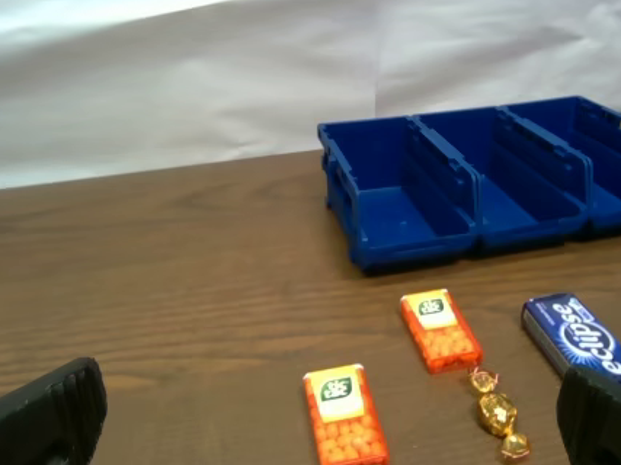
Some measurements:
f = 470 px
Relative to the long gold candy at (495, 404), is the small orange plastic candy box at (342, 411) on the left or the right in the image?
Left
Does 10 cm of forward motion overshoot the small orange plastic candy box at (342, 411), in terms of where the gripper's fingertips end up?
No
